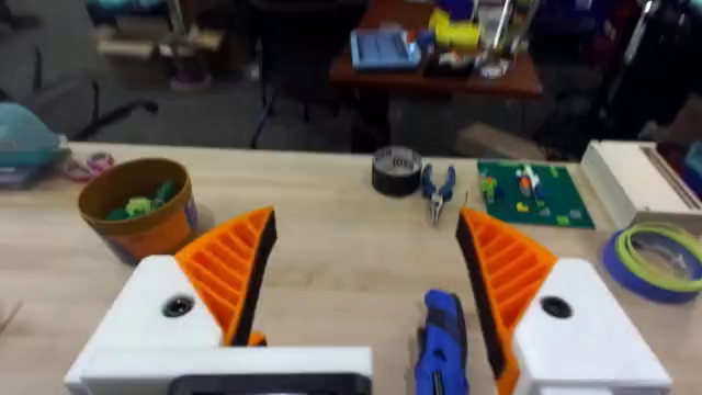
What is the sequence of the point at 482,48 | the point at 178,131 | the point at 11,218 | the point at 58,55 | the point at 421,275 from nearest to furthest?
1. the point at 421,275
2. the point at 11,218
3. the point at 482,48
4. the point at 178,131
5. the point at 58,55

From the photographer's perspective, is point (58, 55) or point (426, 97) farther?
point (58, 55)

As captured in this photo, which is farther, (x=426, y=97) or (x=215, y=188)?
(x=426, y=97)

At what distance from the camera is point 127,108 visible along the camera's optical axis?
274.3cm

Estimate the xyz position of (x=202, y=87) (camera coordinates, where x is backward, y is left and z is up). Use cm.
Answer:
(-302.7, 115.7, 78.9)

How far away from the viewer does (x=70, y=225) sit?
61.4 cm

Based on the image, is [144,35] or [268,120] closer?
[268,120]

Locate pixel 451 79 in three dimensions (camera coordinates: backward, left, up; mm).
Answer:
(-1271, -303, 355)

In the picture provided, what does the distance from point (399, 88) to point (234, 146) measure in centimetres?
143.4

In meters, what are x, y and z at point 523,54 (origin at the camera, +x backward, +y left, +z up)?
(-1.435, -0.602, 0.492)

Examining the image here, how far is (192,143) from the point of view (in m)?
2.44

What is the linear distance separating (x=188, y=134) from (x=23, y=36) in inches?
101.90

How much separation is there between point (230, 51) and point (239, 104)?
0.66 meters

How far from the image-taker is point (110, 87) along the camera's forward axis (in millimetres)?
2984

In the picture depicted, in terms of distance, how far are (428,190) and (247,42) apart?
3019mm

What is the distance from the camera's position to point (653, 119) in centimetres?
199.8

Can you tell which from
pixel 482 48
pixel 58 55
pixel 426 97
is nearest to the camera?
pixel 482 48

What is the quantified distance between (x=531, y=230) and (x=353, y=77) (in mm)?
849

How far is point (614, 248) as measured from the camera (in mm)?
555

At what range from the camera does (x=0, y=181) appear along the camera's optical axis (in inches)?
26.31

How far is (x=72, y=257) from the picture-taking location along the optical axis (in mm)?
566

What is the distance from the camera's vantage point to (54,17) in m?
4.08

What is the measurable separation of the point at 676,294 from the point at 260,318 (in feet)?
1.71
